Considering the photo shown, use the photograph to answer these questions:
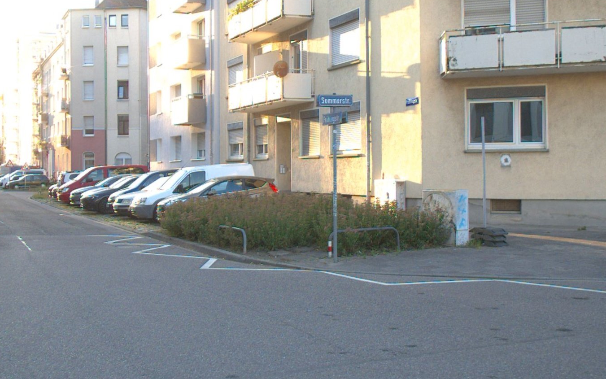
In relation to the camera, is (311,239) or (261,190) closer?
(311,239)

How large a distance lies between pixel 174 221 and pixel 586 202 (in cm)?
1050

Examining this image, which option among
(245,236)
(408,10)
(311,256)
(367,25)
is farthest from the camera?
(367,25)

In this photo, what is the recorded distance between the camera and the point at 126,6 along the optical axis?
75.6 metres

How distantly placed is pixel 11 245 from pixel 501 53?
12793mm

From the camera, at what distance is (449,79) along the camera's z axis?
19798mm

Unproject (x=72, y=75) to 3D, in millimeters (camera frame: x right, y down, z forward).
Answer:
(-23858, -11213, 73480)

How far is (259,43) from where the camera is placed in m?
29.9

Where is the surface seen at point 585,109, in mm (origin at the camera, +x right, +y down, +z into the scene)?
(7214, -1956, 18924)

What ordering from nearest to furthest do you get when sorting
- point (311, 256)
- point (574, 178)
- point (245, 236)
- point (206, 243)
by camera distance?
point (311, 256), point (245, 236), point (206, 243), point (574, 178)

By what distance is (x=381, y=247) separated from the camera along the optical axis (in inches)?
576

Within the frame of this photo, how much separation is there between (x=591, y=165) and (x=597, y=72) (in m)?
2.27

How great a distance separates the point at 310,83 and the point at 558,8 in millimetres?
9134

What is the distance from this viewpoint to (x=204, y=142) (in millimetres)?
36983

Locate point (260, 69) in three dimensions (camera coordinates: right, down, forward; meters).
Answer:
(-1.66, -4.41, 27.79)

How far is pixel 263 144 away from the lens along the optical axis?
29986 millimetres

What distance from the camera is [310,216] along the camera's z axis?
52.0 ft

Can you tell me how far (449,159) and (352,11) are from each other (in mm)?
6264

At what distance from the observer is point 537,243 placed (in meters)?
15.0

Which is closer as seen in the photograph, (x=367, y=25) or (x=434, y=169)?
(x=434, y=169)

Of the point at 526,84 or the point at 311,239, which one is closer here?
the point at 311,239

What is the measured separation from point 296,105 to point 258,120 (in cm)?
369

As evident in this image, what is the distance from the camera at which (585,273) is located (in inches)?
458
